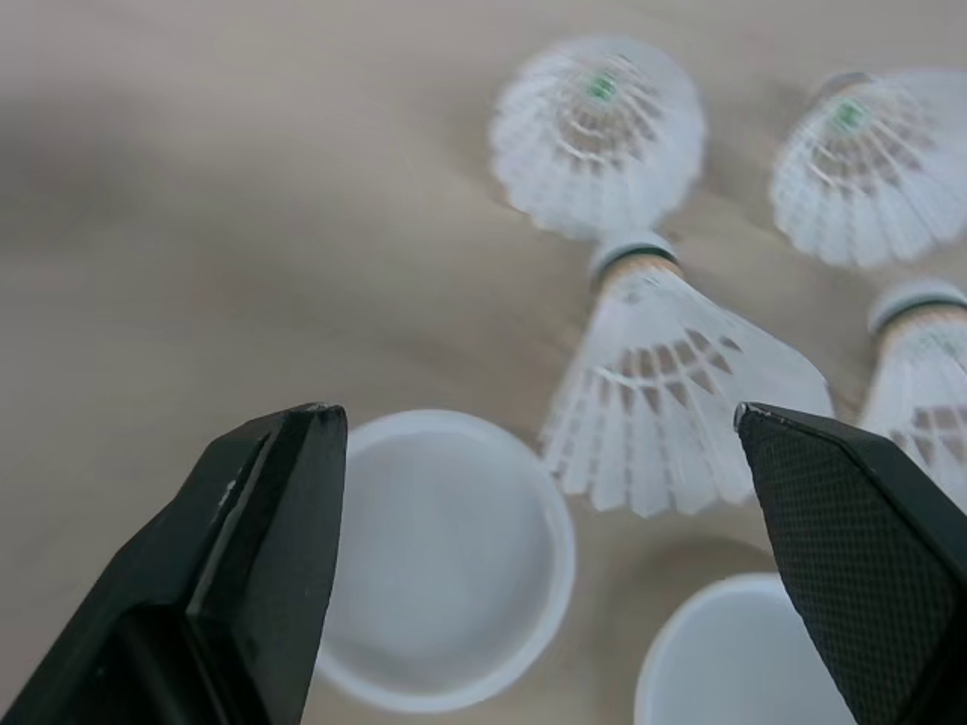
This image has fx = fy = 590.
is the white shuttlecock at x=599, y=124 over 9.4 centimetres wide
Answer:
No
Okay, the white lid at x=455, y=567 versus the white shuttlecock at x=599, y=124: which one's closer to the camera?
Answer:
The white lid
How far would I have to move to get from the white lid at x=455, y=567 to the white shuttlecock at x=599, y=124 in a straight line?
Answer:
13.8 centimetres
